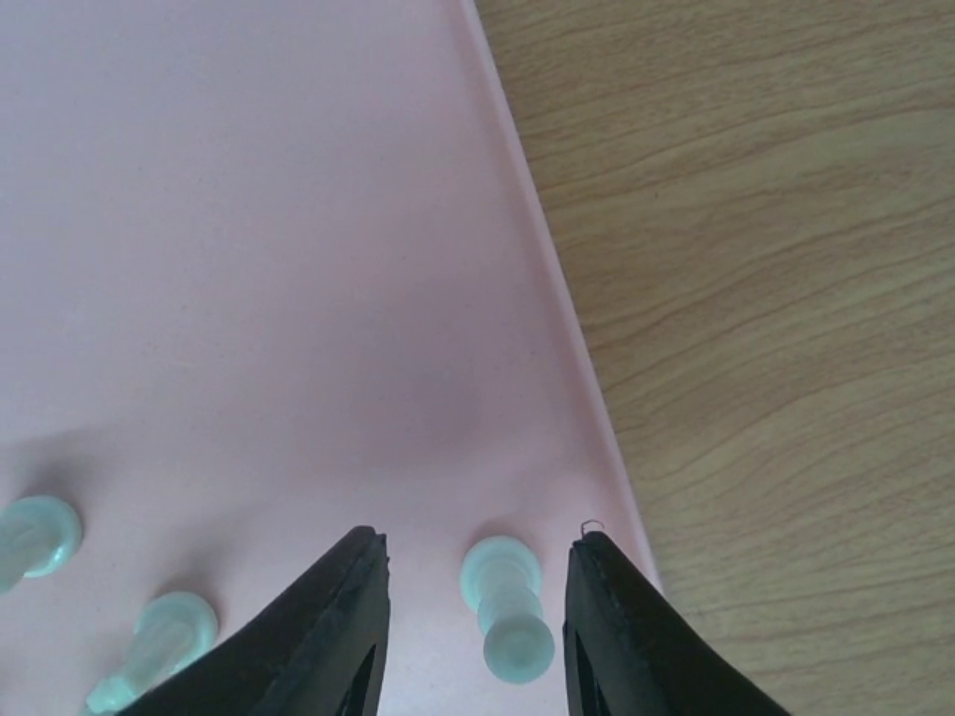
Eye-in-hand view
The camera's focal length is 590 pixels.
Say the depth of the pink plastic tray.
About 0.138 metres
